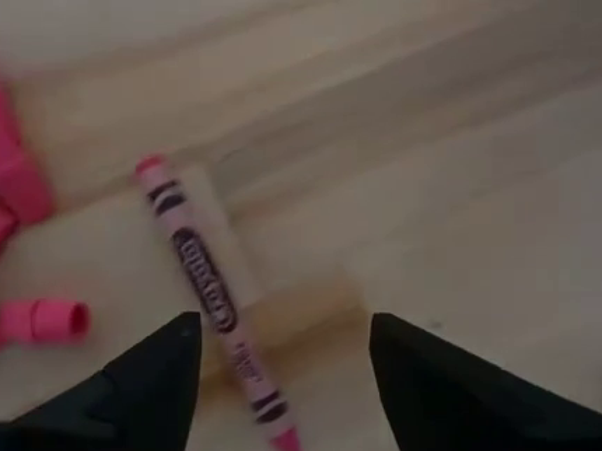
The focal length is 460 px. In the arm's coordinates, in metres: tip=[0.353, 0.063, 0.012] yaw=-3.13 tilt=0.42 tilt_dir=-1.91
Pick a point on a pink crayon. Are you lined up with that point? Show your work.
Pink crayon: at (214, 286)
Going straight down, the gripper lands at: (275, 327)
Gap right in the image: about -0.017 m
Gap up in the image: about 0.012 m
Image right, in the arm's axes = (cos(yaw), sin(yaw)) = (cos(-3.13), sin(-3.13)) = (-1.000, -0.012)
Image up, in the arm's axes = (-sin(yaw), cos(yaw)) = (0.012, -1.000)
Move = gap right * image right + gap up * image up = -0.017 * (-1.000, -0.012) + 0.012 * (0.012, -1.000) = (0.017, -0.012) m
New position = tip + move = (0.353, 0.063) + (0.017, -0.012) = (0.370, 0.051) m
Distance to move = sqrt(0.017^2 + (-0.012)^2) = 0.021 m
Lined up (within 0.02 m)? 0.021 >= 0.02, so no
